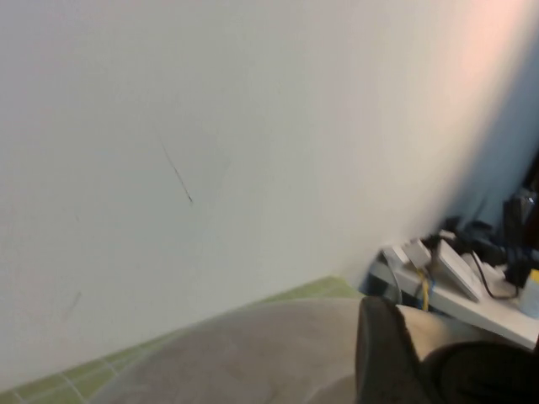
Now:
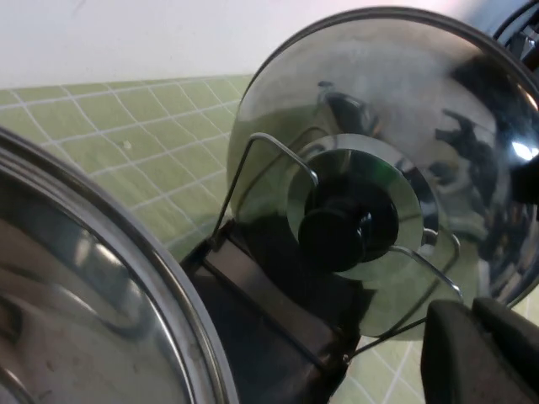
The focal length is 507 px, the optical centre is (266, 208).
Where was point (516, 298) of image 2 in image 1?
out of view
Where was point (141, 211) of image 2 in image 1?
out of view
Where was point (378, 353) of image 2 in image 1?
out of view
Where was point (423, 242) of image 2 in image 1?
out of view
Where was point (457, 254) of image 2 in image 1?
out of view
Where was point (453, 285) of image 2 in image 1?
out of view
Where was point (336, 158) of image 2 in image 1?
out of view
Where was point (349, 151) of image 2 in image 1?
out of view
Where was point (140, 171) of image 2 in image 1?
out of view
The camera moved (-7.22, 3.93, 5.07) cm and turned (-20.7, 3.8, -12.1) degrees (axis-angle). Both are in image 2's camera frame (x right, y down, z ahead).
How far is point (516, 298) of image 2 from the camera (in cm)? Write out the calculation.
Same point in image 1: out of view, so can't triangulate
Depth by eye: about 27.7 cm
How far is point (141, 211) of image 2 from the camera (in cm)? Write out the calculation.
Same point in image 1: out of view, so can't triangulate
Depth by eye: about 40.1 cm
